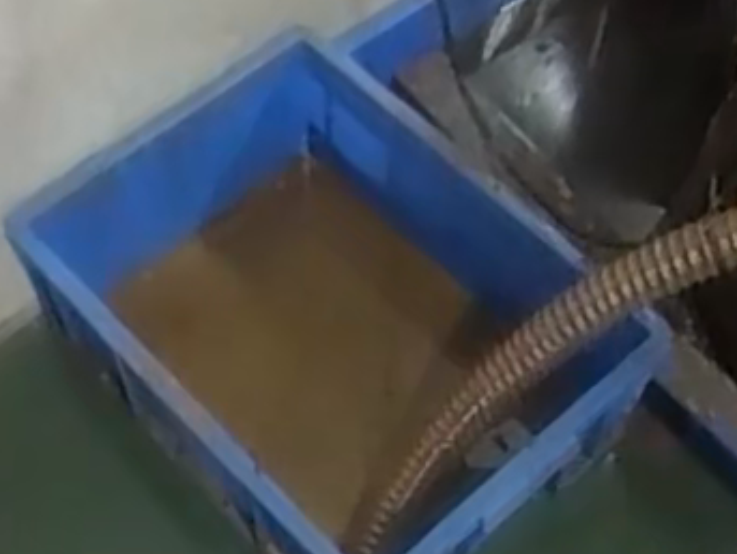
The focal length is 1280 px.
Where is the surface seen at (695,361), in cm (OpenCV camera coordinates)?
(28.3, 7.4, 110.1)

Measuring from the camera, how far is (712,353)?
1.103 m

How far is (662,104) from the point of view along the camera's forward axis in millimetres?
1930

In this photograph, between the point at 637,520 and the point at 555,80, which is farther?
the point at 555,80

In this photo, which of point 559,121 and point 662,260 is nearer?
point 662,260

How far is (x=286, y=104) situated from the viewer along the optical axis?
1.240m

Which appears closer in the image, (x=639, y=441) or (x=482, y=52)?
(x=639, y=441)

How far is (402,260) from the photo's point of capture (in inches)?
49.78

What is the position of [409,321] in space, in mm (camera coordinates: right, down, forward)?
(40, 43, 1247)

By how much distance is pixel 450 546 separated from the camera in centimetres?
97.0

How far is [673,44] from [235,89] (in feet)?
2.892

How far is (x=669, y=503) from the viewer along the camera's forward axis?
1163 millimetres

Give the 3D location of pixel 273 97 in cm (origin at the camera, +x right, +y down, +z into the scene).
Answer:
(-9.0, -17.0, 122.6)

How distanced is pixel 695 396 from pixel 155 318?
1.667 ft

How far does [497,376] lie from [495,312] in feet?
0.634

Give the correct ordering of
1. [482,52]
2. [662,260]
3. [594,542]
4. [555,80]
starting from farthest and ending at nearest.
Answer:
[555,80], [482,52], [594,542], [662,260]

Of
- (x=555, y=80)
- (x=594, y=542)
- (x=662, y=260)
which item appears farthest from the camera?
(x=555, y=80)

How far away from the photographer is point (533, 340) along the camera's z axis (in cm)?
105.2

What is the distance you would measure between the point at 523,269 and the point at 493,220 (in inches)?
2.21

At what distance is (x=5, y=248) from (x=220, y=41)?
0.870 feet

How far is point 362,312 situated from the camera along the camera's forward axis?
124.9 centimetres

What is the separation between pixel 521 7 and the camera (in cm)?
147.6

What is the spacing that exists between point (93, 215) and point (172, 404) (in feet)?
0.767
